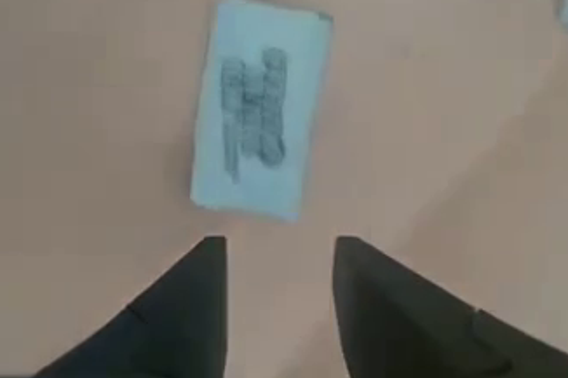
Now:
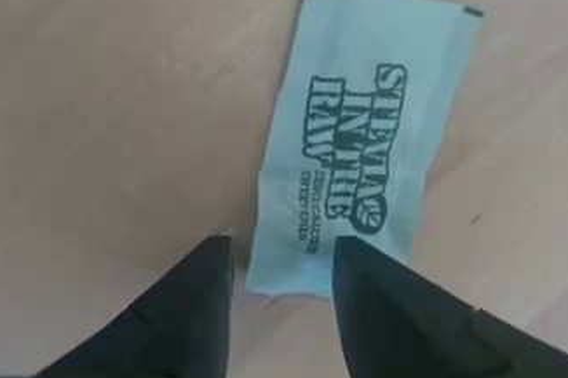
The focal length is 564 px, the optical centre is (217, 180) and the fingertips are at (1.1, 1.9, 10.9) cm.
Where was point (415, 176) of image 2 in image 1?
[301, 127]
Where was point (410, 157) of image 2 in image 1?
[295, 112]
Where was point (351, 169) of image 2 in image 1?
[255, 122]
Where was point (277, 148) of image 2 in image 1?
[205, 112]
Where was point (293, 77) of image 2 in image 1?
[211, 67]
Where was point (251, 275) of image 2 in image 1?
[194, 194]
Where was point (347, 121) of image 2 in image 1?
[249, 91]
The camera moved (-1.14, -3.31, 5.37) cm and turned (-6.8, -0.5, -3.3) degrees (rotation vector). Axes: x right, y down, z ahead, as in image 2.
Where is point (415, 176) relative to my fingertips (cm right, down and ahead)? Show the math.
Same point in image 1: (301, 127)
Lens distortion: small
With the camera's turn undone = (301, 127) rotated by (6.8, 0.5, 3.3) degrees = (313, 64)
Disparity in y = 64 − 176 = -112 px
Pixels from centre = 64 − 180 = -116 px
Depth = (focal length × move down − pixels from centre × move ahead) / disparity = (564 × (-3.31) − (-116) × 5.37) / (-112) = (-1866.84 − (-622.92)) / (-112) = -1243.92 / (-112) = 11.1 cm
Right of the camera = (x − centre x) × depth / focal length = (415 − 217) × 11.1 / 564 = 3.9 cm
Down from the camera = (y − centre y) × depth / focal length = (176 − 180) × 11.1 / 564 = -0.1 cm
Offset = (right, down, depth) − fingertips = (3.9, -0.1, 11.1) − (1.1, 1.9, 10.9) = (2.8, -2.0, 0.2) cm
Between the fingers? maybe
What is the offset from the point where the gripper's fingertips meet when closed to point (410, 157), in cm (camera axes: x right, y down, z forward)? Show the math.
Same point in image 1: (295, 112)
Lens distortion: small
With the camera's turn undone = (295, 112) rotated by (6.8, 0.5, 3.3) degrees = (308, 48)
Disparity in y = 48 − 157 = -109 px
Pixels from centre = 48 − 180 = -132 px
Depth = (focal length × move down − pixels from centre × move ahead) / disparity = (564 × (-3.31) − (-132) × 5.37) / (-109) = (-1866.84 − (-708.84)) / (-109) = -1158 / (-109) = 10.6 cm
Right of the camera = (x − centre x) × depth / focal length = (410 − 217) × 10.6 / 564 = 3.6 cm
Down from the camera = (y − centre y) × depth / focal length = (157 − 180) × 10.6 / 564 = -0.4 cm
Offset = (right, down, depth) − fingertips = (3.6, -0.4, 10.6) − (1.1, 1.9, 10.9) = (2.5, -2.3, -0.3) cm
Between the fingers? no
